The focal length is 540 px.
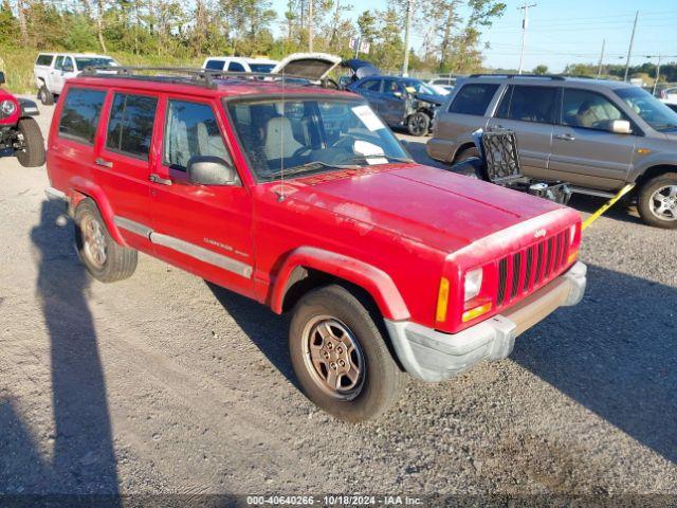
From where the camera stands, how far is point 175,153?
3.97 metres

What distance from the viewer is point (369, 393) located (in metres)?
3.02

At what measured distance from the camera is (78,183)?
488cm

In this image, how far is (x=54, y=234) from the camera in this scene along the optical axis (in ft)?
21.2

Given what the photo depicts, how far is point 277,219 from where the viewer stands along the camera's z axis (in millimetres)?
3240

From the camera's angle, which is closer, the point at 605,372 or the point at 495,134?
the point at 605,372

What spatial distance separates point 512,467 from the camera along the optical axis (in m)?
2.88

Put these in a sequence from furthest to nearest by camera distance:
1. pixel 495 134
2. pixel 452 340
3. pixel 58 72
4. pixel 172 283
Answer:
pixel 58 72 → pixel 495 134 → pixel 172 283 → pixel 452 340

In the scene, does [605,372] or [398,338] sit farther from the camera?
[605,372]

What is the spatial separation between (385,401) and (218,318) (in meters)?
1.98

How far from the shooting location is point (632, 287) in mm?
5250

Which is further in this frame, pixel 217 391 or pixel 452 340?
pixel 217 391

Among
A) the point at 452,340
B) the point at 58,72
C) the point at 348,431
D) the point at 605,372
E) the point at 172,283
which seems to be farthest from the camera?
the point at 58,72

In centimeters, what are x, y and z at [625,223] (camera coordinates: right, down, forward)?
(399, -42, 748)

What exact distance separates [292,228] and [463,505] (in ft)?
5.66

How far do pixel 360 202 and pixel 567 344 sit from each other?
218cm

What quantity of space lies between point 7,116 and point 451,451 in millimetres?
10258

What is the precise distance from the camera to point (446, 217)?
119 inches

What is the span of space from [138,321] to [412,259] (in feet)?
8.85

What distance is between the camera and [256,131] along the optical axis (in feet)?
11.8

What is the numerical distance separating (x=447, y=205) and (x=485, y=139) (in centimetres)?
346

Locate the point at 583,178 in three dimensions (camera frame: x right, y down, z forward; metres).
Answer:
(3.49, -1.08, 7.69)

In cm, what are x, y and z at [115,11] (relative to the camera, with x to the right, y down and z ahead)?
(-1919, -2092, 4644)
